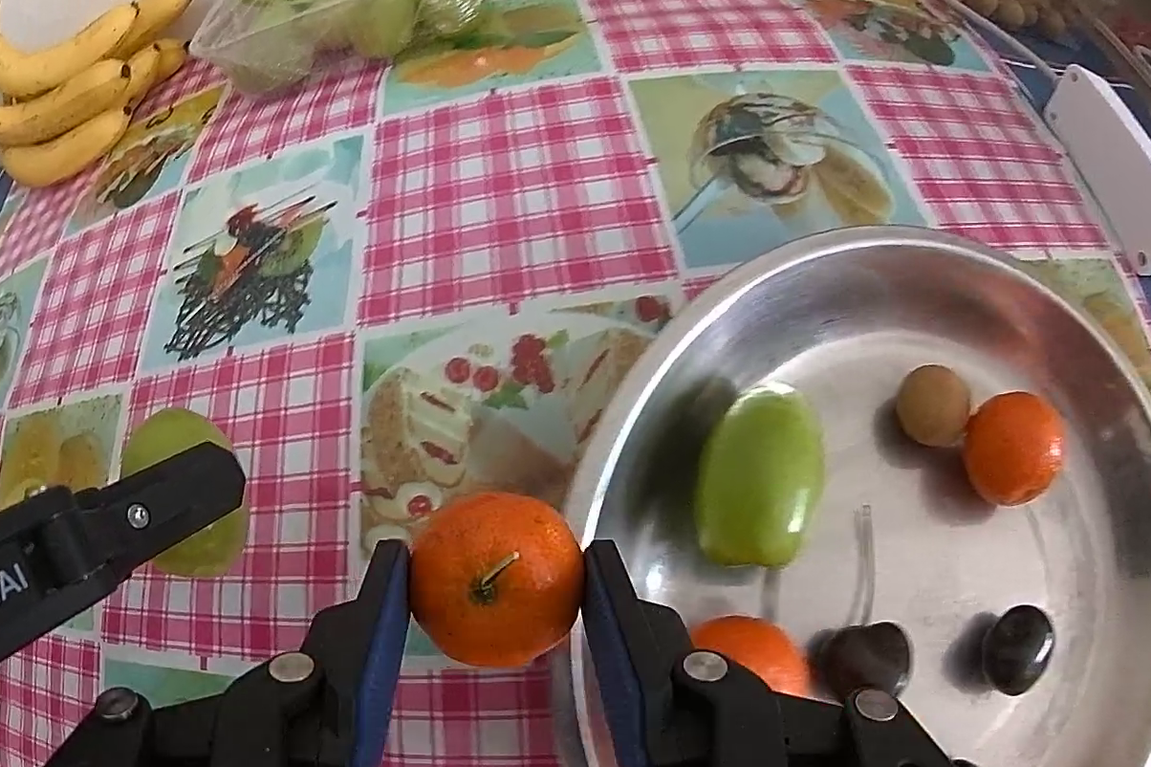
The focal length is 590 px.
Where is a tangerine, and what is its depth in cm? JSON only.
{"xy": [749, 641], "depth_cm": 12.4}
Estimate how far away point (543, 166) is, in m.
0.234
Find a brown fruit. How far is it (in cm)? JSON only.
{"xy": [930, 399], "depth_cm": 14.3}
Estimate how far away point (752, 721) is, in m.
0.064
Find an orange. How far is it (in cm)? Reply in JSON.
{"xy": [494, 588], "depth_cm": 11.1}
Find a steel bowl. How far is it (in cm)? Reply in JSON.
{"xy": [835, 317], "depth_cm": 16.8}
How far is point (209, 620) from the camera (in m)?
0.189
